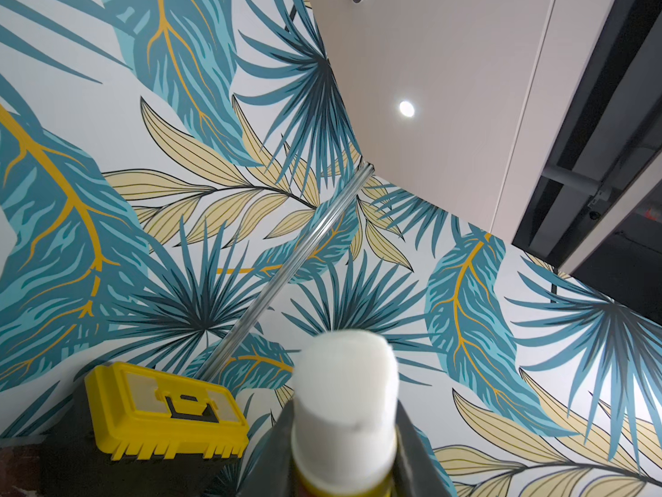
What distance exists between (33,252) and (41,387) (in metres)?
0.275

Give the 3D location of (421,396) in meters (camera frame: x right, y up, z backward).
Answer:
(0.214, -0.323, -0.713)

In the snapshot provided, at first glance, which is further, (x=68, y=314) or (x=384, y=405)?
(x=68, y=314)

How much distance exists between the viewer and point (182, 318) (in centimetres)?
76.0

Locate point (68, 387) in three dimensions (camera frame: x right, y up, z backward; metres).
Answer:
(-0.522, -0.257, -0.627)

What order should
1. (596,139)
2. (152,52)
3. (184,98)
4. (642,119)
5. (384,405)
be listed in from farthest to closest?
(596,139)
(642,119)
(184,98)
(152,52)
(384,405)

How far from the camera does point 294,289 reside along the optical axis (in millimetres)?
933

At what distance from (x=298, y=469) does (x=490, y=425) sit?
0.749 meters

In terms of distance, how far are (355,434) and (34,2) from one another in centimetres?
54.7

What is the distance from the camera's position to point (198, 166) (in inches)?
23.77

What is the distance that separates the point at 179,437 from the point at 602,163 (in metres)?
3.018

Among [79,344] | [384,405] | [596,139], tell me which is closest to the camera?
[384,405]

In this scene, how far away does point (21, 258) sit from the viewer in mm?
468

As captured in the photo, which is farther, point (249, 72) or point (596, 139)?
point (596, 139)

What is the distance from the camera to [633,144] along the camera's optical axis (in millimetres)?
2112

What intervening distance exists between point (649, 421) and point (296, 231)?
88.2 centimetres

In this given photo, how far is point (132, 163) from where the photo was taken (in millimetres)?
515

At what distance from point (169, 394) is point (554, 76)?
2057 millimetres

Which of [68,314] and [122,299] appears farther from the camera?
[122,299]

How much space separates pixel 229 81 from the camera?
0.568m

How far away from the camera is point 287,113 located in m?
0.697

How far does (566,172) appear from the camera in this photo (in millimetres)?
2027

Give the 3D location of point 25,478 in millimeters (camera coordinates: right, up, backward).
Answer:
(-509, -359, -532)
